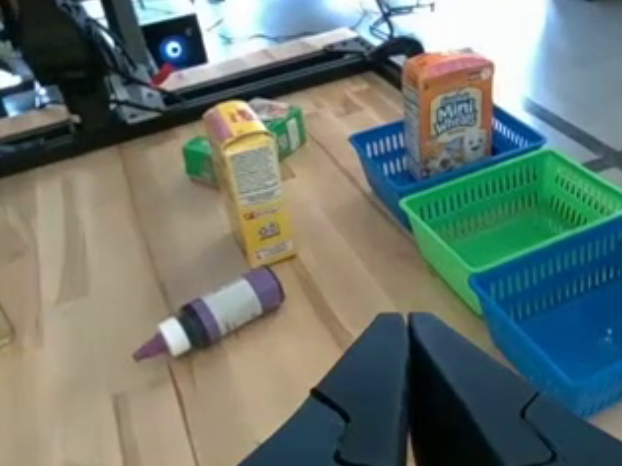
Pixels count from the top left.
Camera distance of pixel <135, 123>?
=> Approx. 805 mm.
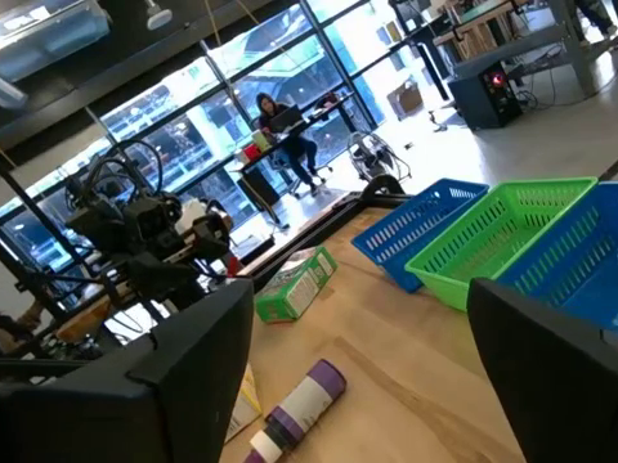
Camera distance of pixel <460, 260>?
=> Approx. 420 mm.
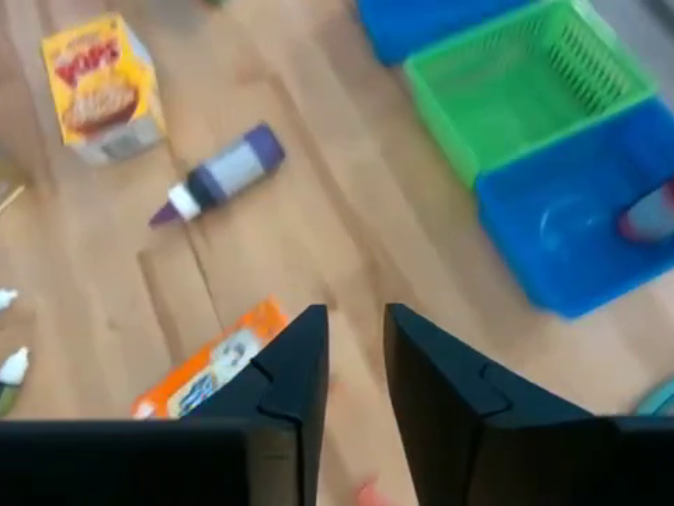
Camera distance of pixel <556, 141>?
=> Approx. 323 mm.
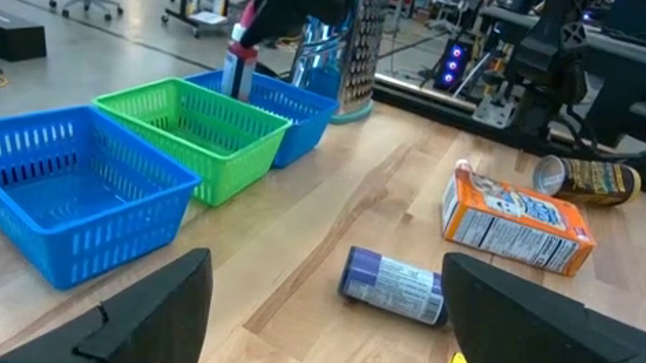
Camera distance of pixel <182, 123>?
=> Approx. 542 mm.
